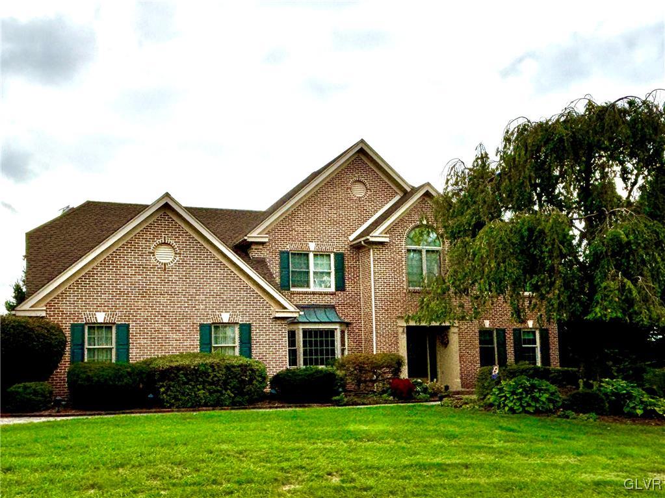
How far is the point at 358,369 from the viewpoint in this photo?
2244 centimetres

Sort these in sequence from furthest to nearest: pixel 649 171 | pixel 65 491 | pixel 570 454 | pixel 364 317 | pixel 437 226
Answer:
pixel 364 317 → pixel 437 226 → pixel 649 171 → pixel 570 454 → pixel 65 491

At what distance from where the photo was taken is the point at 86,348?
20.3m

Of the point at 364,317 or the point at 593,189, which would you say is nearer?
the point at 593,189

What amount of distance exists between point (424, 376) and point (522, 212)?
11592mm

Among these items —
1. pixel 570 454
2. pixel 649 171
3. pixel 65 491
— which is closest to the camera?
pixel 65 491

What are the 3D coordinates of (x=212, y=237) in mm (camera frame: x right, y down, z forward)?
(-3525, -345, 21781)

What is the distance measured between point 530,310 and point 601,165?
3.80 meters

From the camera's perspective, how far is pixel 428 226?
20.9m

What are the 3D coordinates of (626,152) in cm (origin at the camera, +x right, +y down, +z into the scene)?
(690, -227, 1734)

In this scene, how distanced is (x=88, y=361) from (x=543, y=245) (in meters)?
12.2

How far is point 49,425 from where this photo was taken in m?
14.2

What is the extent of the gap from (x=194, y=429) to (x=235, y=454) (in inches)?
101

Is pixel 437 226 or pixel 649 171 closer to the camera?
pixel 649 171

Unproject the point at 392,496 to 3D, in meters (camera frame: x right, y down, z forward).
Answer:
(0.75, 3.09, 9.22)

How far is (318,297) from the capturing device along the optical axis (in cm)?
2588

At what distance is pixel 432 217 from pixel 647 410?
11.5 meters

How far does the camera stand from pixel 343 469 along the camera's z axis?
10.1 meters

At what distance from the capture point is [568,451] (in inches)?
472

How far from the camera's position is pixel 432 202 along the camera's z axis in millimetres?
21188

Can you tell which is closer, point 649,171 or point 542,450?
point 542,450

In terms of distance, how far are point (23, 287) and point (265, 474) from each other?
30246mm

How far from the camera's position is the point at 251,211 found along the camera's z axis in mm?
29812
